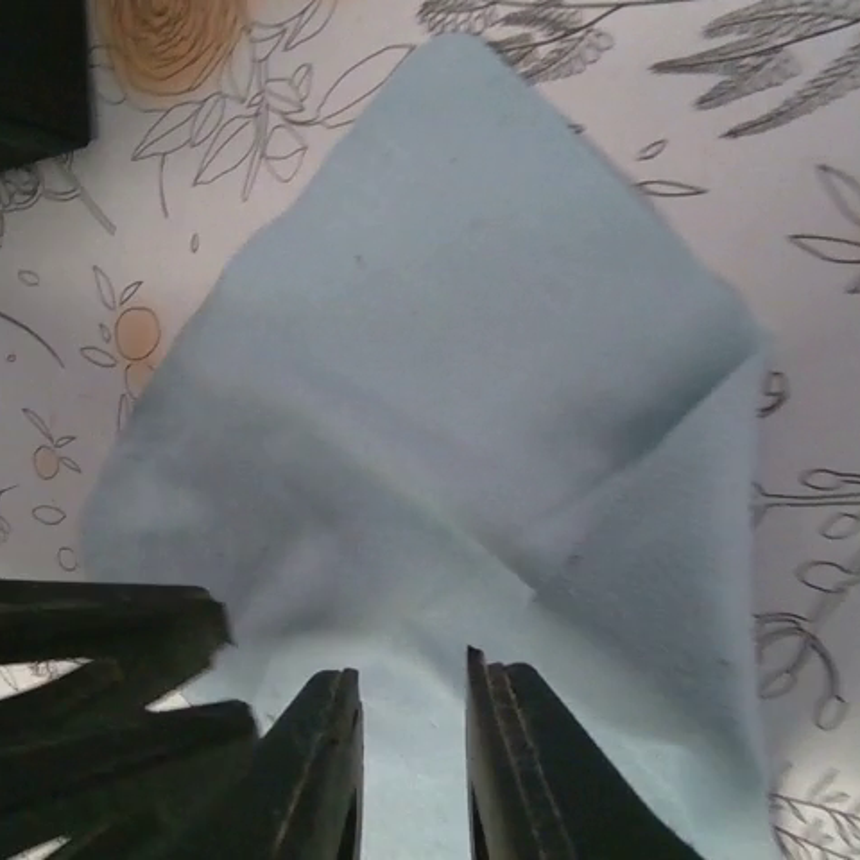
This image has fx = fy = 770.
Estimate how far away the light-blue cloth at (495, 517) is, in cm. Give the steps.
True size: about 12.3 cm
Endpoints: (226, 270), (762, 761)
Size in pixels = sqrt((762 - 226)^2 + (761 - 270)^2) = 727 px
Distance from the camera = focal length * true size / size in pixels = 770 * 12.3 / 727 = 13.0 cm
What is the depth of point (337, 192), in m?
0.134
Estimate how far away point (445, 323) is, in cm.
12.7
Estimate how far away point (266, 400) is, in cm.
14.6
